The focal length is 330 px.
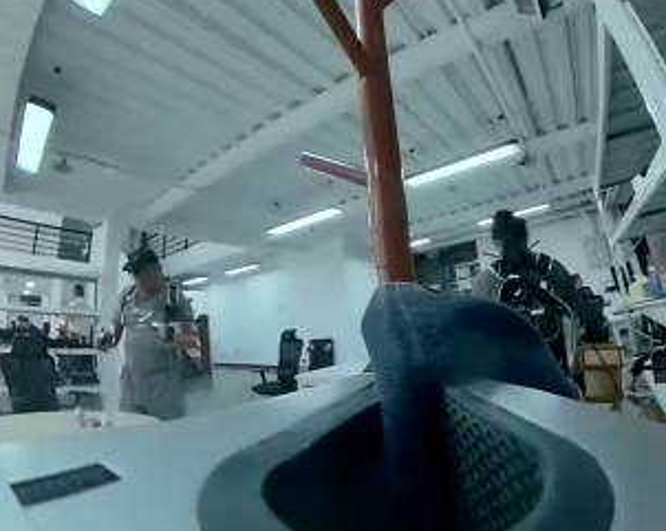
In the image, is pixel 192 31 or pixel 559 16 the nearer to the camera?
pixel 559 16

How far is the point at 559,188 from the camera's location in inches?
163.32

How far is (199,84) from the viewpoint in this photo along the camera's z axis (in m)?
2.258

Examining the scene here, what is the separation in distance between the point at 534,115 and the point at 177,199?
4.221 metres

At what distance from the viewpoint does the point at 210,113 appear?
262.3 cm

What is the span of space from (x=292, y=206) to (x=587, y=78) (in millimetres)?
4017

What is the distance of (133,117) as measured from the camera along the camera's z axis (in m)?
2.592

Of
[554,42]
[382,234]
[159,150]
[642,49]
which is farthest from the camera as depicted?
[159,150]

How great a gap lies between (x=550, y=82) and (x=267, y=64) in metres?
2.330

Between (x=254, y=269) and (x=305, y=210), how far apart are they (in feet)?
6.219

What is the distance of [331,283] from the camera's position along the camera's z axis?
540.0 cm

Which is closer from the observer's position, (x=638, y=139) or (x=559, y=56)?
(x=638, y=139)

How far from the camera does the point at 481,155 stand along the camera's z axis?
2695mm

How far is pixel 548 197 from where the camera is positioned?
422.7 cm

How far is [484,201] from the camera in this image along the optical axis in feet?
15.643

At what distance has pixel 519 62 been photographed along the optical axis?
1961 millimetres

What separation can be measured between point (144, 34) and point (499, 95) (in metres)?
2.595

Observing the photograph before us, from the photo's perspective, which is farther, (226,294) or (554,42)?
(226,294)

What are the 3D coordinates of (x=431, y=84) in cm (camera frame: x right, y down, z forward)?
(73.4, -143.6, 229.9)

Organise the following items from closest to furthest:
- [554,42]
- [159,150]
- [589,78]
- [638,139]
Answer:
[638,139] < [554,42] < [589,78] < [159,150]

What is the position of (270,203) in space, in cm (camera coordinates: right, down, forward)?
(-90.9, -86.0, 476.0)

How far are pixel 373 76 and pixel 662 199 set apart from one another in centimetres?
123.1

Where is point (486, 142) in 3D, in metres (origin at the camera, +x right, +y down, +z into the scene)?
(1.652, -1.349, 3.193)
